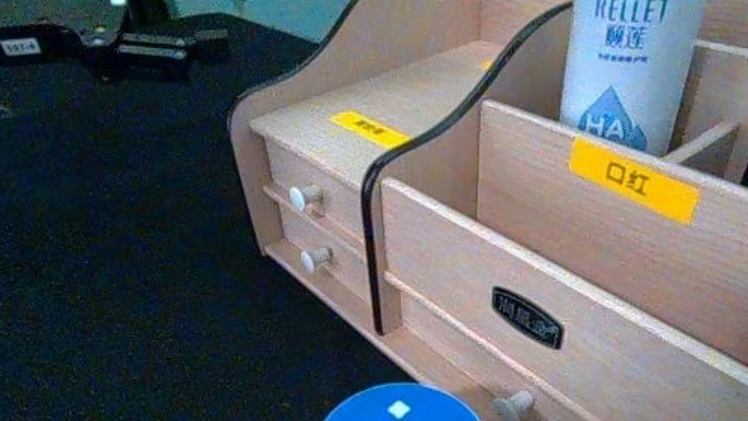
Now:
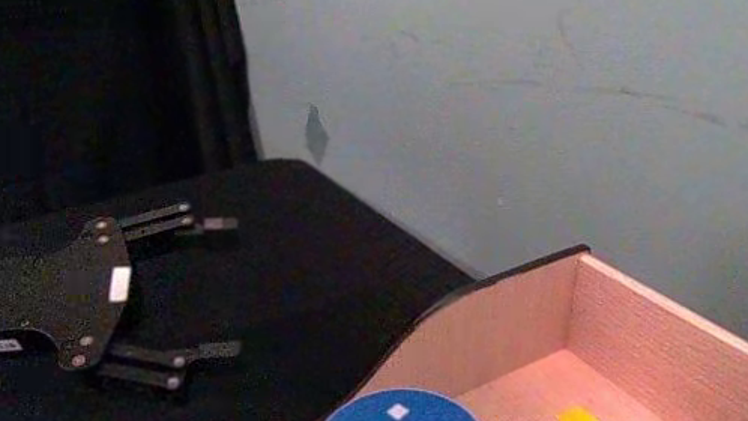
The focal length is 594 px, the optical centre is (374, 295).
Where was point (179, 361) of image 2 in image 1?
[181, 43]
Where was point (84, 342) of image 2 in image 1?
[99, 30]
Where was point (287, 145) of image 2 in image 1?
[206, 1]
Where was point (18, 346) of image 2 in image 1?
[37, 48]
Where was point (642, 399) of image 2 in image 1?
hidden
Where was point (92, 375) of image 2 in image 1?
[112, 52]
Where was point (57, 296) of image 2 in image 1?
[65, 4]
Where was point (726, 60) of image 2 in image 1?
out of view
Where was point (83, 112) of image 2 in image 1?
out of view
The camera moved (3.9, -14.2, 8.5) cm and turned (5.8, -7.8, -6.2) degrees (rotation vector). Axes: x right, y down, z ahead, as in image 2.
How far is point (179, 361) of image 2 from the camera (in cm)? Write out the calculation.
Same point in image 1: (181, 43)
Lens distortion: small
With the camera's turn undone = (181, 43) rotated by (-5.8, 7.8, 6.2) degrees = (295, 104)
Parallax in y = 104 - 361 = -257 px
Pixels from centre = 104 - 295 = -191 px
Depth = (focal length * move down - pixels from centre * move ahead) / parallax = (594 * (-14.2) - (-191) * 8.5) / (-257) = (-8434.8 - (-1623.5)) / (-257) = -6811.3 / (-257) = 26.5 cm
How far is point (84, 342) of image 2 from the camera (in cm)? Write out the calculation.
Same point in image 1: (99, 30)
Lens distortion: small
With the camera's turn undone = (99, 30) rotated by (-5.8, 7.8, 6.2) degrees = (224, 88)
Parallax in y = 88 - 342 = -254 px
Pixels from centre = 88 - 295 = -207 px
Depth = (focal length * move down - pixels from centre * move ahead) / parallax = (594 * (-14.2) - (-207) * 8.5) / (-254) = (-8434.8 - (-1759.5)) / (-254) = -6675.3 / (-254) = 26.3 cm
